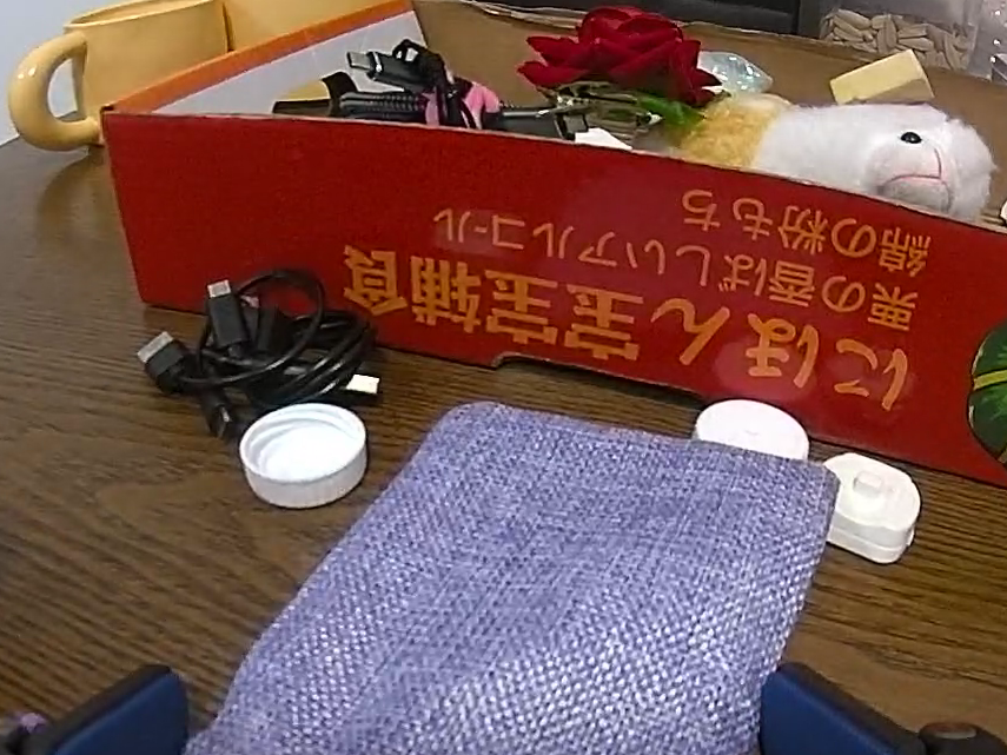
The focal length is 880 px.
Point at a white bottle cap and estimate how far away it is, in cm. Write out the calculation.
Location: (304, 455)
Edges: (241, 459), (367, 453)
Apparent size = sqrt((367 - 241)^2 + (459 - 453)^2) = 126 px
Physical size ≈ 3.1 cm
Distance = focal length * physical size / apparent size = 880 * 3.1 / 126 = 21.7 cm
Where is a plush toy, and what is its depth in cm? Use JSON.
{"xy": [890, 158], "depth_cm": 22.2}
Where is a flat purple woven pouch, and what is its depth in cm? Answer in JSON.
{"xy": [537, 600], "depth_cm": 16.9}
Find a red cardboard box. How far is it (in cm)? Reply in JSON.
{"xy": [655, 317], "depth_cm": 21.6}
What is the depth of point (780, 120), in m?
0.252
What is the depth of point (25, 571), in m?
0.185
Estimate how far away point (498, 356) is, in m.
0.243
